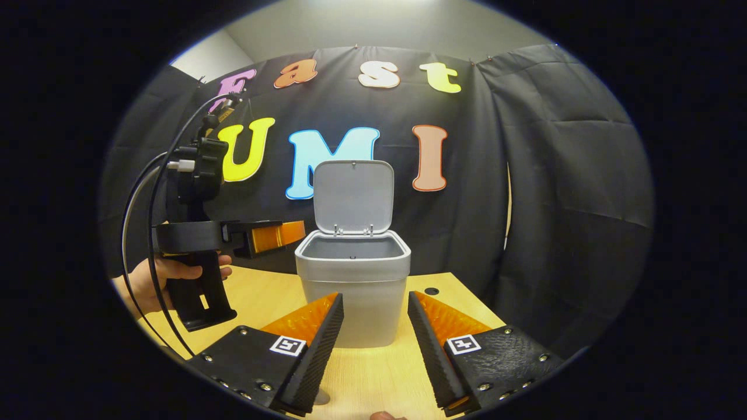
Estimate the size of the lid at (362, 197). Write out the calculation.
Physical size ~ 19.3 cm
Opposite edges: (313, 197), (393, 197)
Apparent size = 393 - 313 = 80 px
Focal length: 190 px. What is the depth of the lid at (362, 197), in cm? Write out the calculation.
Depth = focal length * physical size / apparent size = 190 * 19.3 / 80 = 45.8 cm
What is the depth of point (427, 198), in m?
0.715
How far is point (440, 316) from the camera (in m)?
0.099
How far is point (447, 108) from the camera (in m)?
0.641
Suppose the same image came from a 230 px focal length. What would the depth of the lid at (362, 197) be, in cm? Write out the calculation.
Depth = focal length * physical size / apparent size = 230 * 19.3 / 80 = 55.5 cm
